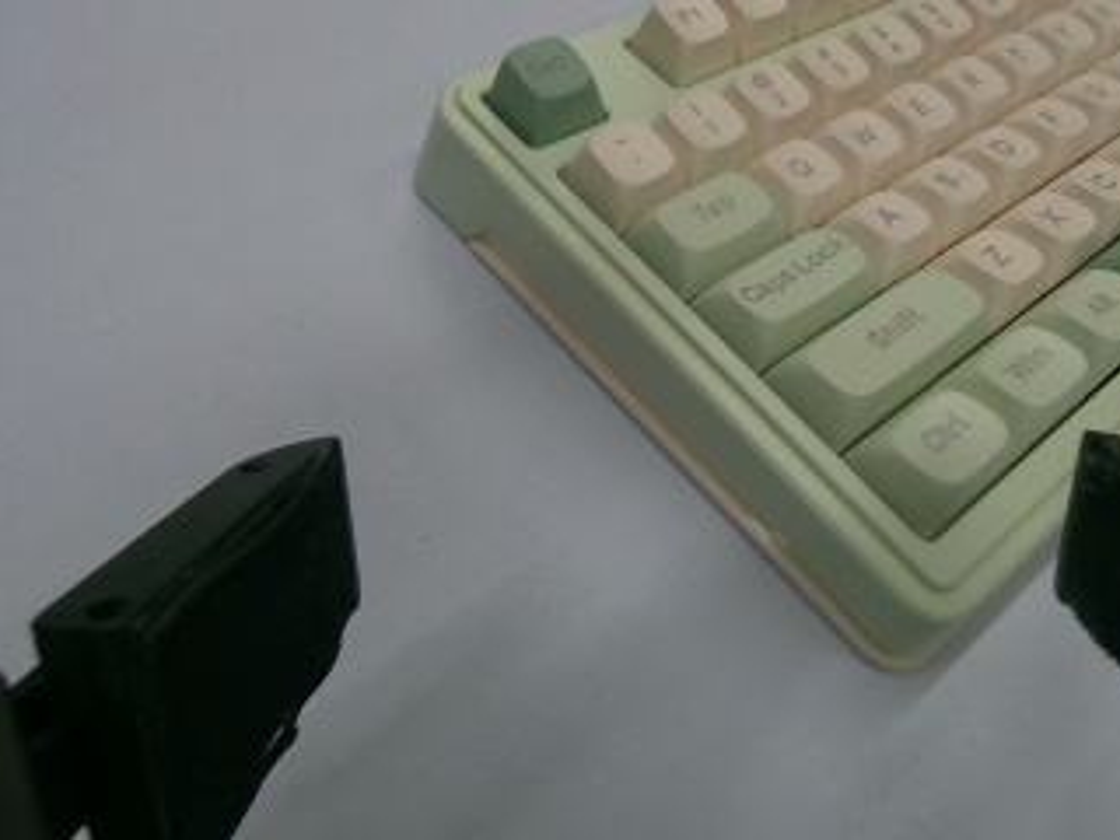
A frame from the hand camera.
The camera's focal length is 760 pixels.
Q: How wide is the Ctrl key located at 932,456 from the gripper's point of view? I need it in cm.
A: ~1.6cm
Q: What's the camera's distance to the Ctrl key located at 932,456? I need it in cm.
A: ~11.5cm
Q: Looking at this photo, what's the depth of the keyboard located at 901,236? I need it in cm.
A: ~14.0cm
